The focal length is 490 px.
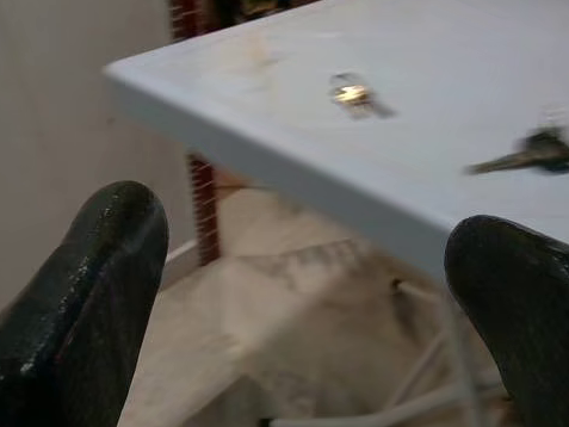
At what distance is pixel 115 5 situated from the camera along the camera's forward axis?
85.0 cm

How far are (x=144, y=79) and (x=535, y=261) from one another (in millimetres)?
428

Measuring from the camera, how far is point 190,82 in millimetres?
444

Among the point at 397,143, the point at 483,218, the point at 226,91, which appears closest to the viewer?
the point at 483,218

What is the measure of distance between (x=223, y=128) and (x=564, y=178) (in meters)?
0.24

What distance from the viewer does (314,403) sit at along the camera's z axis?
3.230ft

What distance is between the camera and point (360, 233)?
0.33 m

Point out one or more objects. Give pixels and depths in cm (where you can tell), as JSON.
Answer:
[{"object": "black key", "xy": [527, 152], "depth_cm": 33.6}, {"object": "small ring", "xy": [350, 93]}]

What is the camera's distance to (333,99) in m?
0.42

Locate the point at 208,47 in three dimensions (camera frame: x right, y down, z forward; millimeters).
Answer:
(-84, -183, 525)

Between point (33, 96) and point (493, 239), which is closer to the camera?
point (493, 239)

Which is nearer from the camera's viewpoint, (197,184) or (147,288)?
(147,288)

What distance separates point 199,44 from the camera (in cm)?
52.9

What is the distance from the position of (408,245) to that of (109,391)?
25.2 centimetres

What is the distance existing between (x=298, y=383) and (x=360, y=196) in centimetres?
79.6

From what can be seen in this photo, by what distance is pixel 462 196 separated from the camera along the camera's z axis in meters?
0.30

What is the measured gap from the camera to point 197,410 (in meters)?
0.97

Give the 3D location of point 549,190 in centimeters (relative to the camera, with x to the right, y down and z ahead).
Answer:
(17.0, -1.5, 31.1)
